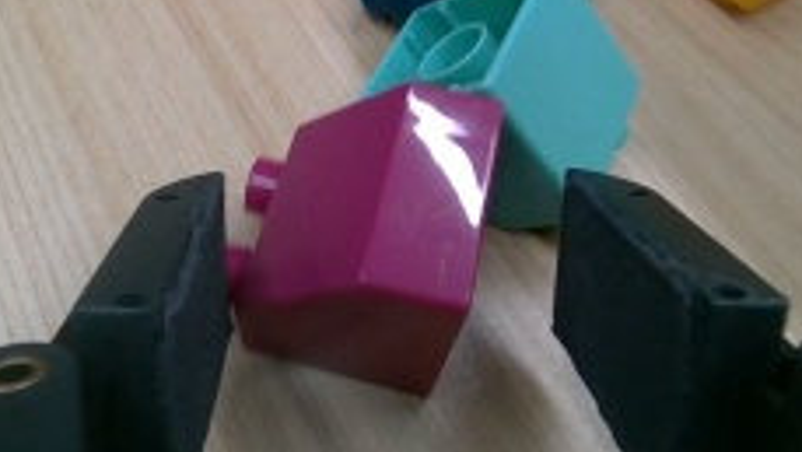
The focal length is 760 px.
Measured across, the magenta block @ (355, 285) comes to 27 millimeters.
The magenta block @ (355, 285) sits 89 millimeters from the camera.
